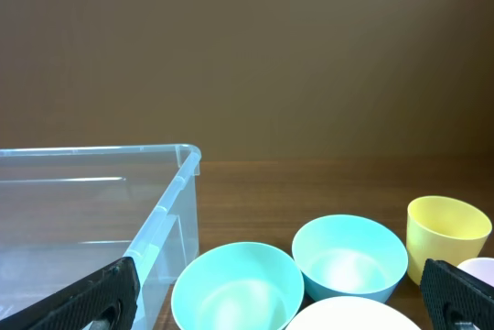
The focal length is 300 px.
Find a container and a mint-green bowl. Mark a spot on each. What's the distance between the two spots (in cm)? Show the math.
Container: pixel (98, 202), depth ~ 36.4 cm
Mint-green bowl: pixel (238, 291), depth ~ 31.7 cm
Difference across the image ~ 20.2 cm
Depth difference = 36.4 - 31.7 = 4.7 cm
Total distance = sqrt(difference across the image**2 + depth difference**2) = sqrt(20.2**2 + 4.7**2) = 20.7 cm
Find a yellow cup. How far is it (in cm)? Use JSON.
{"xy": [449, 225], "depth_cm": 33.8}
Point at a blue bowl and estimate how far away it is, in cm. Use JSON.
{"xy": [349, 253], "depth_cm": 36.8}
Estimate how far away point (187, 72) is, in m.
0.556
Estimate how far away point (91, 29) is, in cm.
51.5
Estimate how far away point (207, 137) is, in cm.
61.3
